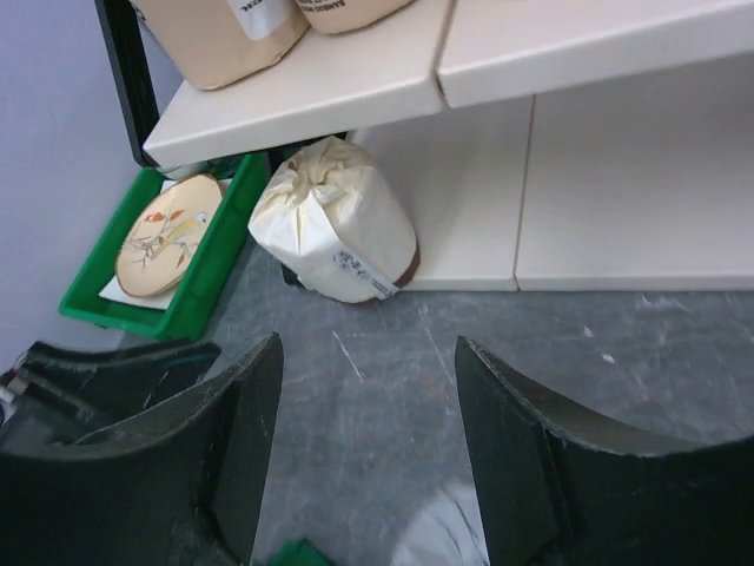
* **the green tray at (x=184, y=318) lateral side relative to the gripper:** Left
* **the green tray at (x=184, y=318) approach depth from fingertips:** 23.7 cm
